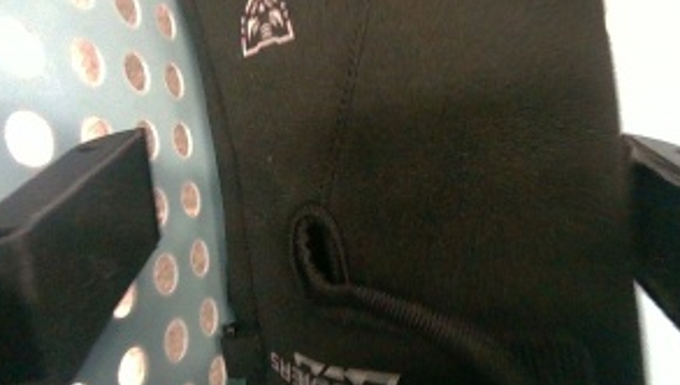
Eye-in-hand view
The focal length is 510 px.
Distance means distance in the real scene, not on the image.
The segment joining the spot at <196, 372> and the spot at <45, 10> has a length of 84mm.
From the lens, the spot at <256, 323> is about 123mm away.
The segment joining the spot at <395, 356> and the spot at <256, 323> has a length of 41mm.
